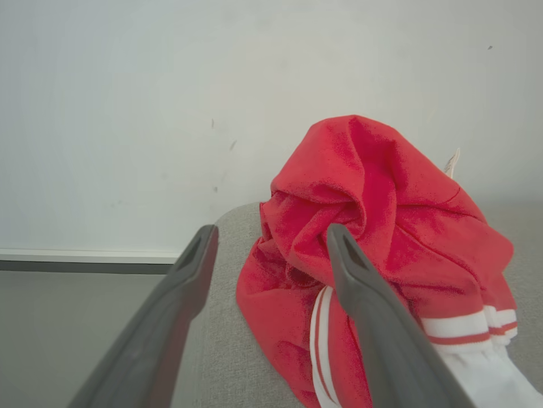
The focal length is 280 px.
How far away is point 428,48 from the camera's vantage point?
375mm

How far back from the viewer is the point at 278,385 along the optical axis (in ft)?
0.608

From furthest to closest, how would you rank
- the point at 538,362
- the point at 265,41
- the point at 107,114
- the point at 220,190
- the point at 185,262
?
the point at 220,190, the point at 107,114, the point at 265,41, the point at 538,362, the point at 185,262

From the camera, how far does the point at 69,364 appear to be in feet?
1.554

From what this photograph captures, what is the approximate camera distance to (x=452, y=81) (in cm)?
39.8

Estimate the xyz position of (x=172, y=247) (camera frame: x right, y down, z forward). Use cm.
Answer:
(-21.9, 9.6, 60.4)

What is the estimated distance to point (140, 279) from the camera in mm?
628

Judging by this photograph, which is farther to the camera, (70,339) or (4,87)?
(70,339)

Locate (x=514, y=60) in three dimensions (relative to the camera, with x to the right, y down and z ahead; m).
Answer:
(0.345, -0.205, 0.375)

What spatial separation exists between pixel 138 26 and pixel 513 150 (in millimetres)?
614

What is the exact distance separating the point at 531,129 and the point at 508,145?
0.131 feet

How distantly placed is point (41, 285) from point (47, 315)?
84 millimetres

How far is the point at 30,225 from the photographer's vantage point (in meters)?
0.573

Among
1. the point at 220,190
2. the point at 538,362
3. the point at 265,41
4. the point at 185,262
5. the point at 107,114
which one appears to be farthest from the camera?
the point at 220,190

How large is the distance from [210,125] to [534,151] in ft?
1.836

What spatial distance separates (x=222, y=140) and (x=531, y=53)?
1.541 feet

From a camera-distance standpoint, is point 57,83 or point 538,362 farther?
point 57,83

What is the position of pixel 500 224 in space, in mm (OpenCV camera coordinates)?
(300, 25, 339)

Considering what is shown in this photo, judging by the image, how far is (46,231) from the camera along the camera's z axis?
58.1 centimetres

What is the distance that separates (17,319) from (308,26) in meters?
0.739

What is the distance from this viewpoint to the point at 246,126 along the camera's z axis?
1.467 feet

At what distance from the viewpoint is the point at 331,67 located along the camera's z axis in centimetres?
39.5
